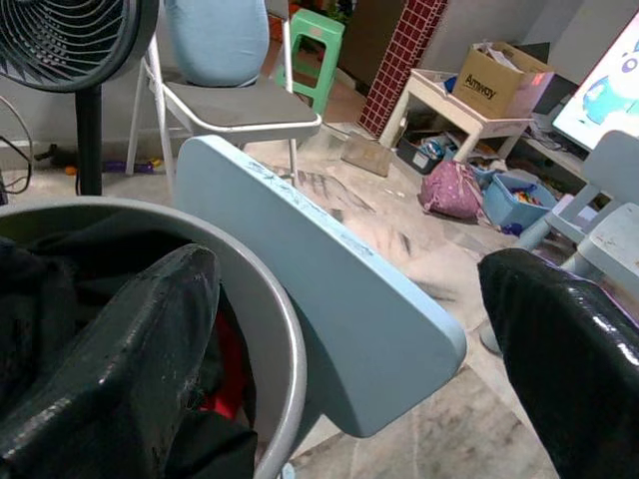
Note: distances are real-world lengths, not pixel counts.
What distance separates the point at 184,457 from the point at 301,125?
3.042ft

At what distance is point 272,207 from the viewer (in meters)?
0.417

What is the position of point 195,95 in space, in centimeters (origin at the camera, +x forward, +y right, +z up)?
(102.2, -31.7, 36.0)

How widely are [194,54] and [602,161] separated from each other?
51.80 inches

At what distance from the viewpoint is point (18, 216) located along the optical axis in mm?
360

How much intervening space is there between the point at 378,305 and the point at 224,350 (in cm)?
17.6

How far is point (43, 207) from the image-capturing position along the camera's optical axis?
1.218ft

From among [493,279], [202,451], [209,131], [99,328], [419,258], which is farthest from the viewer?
[419,258]

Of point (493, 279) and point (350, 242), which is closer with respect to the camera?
point (493, 279)

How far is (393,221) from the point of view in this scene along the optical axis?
5.222ft

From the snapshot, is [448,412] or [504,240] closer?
[448,412]

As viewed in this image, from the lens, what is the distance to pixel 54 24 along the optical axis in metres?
0.506

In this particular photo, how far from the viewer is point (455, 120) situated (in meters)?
1.754

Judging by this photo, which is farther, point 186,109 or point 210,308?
point 186,109

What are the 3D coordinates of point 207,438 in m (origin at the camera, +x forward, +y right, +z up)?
(0.280, -0.079, -0.141)

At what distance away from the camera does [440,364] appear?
347 millimetres

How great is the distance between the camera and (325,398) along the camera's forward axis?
440 mm

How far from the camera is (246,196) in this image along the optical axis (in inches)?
17.09

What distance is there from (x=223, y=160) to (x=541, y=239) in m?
1.480

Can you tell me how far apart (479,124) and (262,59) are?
39.13 inches

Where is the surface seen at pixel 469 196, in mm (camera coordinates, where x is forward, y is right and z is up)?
(1690, 631, 170)

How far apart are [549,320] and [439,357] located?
29.1cm

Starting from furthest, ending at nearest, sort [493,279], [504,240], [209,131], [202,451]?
[504,240] → [209,131] → [202,451] → [493,279]
